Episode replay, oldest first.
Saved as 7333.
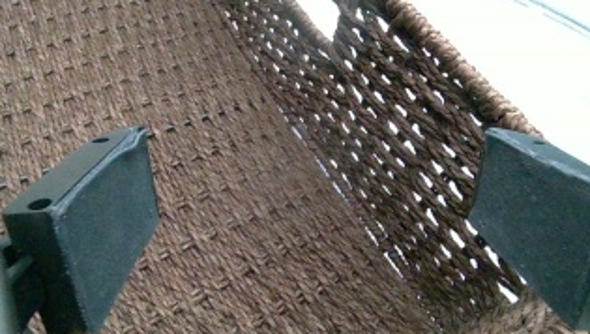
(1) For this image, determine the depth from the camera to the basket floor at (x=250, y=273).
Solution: 8.2 inches.
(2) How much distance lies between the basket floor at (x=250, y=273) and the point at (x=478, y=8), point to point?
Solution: 13.3 inches.
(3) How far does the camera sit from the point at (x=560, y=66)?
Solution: 14.2 inches.
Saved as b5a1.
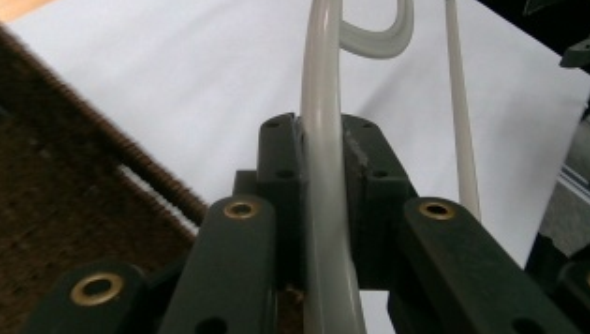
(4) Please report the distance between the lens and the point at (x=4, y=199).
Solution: 11.0 inches.
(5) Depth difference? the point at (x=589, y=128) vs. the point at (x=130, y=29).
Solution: 43.8 inches.
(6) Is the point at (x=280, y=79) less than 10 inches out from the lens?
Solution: Nope.
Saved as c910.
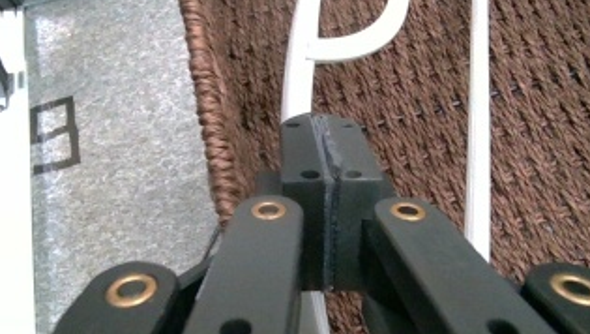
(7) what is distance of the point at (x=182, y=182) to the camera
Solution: 35.2 inches.
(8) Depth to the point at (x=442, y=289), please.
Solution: 2.4 inches.
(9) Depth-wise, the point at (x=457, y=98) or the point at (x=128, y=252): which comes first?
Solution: The point at (x=457, y=98).
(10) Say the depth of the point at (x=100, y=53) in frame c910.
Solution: 41.0 inches.
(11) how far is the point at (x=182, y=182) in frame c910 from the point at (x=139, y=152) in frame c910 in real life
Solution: 5.2 inches.
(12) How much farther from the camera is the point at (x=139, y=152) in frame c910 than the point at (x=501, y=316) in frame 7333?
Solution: 30.7 inches.
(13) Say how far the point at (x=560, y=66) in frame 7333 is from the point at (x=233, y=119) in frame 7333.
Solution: 11.7 inches.
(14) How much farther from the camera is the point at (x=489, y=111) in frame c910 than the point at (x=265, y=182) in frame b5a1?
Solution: 5.8 inches.
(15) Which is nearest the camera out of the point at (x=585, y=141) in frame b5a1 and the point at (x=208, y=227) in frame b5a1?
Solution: The point at (x=208, y=227) in frame b5a1.
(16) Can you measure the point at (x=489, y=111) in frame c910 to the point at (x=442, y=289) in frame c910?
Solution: 8.0 inches.
